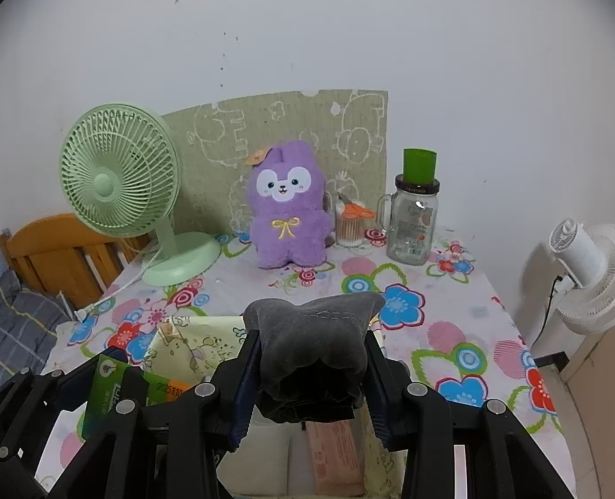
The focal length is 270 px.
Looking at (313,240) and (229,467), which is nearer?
(229,467)

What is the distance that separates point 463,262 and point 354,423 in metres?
0.351

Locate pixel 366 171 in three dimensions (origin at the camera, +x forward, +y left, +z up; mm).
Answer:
(500, -112, 151)

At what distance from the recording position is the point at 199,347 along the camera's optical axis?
0.235 m

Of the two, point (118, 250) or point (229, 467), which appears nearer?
point (229, 467)

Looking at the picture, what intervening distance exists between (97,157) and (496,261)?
83.6 cm

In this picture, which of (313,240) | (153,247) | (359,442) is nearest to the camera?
(359,442)

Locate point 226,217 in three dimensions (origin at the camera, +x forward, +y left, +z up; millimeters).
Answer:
(567, 175, 71)

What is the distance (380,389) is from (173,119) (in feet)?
1.880

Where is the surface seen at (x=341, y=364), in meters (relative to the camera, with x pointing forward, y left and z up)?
(0.083, -0.011, -0.038)

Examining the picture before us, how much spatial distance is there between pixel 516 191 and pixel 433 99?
0.947 ft

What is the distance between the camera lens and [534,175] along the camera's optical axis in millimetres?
449

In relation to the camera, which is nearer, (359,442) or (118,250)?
(359,442)

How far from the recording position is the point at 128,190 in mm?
306

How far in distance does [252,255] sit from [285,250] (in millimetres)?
93

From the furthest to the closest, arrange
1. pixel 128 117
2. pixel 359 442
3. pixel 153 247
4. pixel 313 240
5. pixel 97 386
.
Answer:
pixel 153 247 → pixel 313 240 → pixel 128 117 → pixel 359 442 → pixel 97 386

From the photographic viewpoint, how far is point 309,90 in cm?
42.9

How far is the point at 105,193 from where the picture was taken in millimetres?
294

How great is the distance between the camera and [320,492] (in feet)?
0.492

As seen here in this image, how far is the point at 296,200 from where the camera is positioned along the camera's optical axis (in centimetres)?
42.5

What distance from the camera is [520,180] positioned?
1.519 ft

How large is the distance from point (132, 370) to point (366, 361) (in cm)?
10.8

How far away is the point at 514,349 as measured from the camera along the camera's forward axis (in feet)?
0.847
